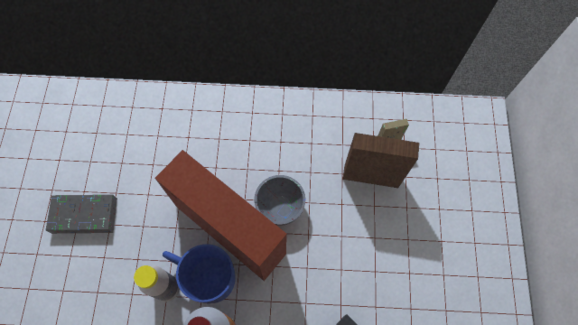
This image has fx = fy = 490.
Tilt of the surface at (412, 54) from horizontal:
90 deg
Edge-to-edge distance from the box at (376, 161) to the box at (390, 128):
5 centimetres
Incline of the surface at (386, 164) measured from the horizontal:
90 deg
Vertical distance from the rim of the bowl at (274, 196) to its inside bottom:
4 centimetres
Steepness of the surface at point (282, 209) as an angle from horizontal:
1 deg
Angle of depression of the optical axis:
69 deg
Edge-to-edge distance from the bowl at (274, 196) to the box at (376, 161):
8 centimetres
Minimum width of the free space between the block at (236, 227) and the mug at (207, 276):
1 centimetre
